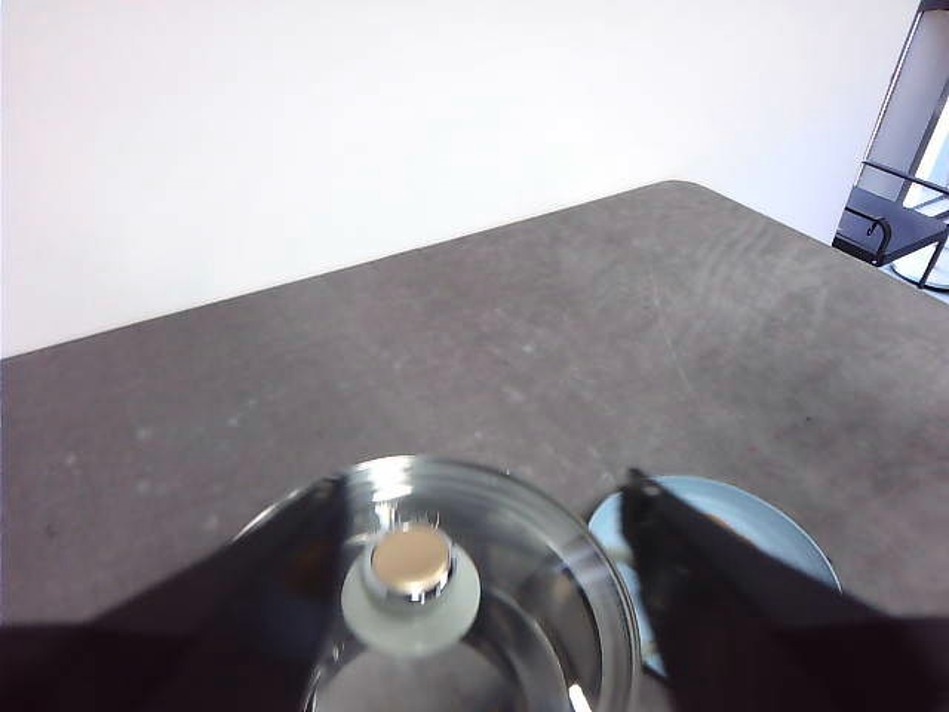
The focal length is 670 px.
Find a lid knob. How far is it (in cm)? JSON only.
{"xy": [411, 571], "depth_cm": 31.8}
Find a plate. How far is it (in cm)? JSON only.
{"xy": [749, 518], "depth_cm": 58.3}
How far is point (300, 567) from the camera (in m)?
0.102
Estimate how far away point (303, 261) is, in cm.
87.0
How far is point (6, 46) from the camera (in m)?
0.571
